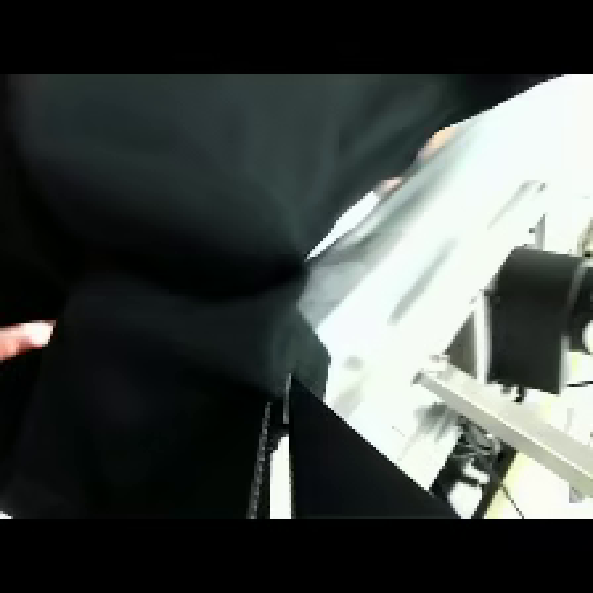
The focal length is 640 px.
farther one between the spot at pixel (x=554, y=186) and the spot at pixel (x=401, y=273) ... The spot at pixel (x=554, y=186)
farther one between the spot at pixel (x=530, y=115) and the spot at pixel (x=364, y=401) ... The spot at pixel (x=530, y=115)
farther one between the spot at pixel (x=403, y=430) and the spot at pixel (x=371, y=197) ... The spot at pixel (x=403, y=430)
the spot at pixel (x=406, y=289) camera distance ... 19.7 in
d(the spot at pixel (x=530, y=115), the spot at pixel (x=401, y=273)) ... 12.4 in
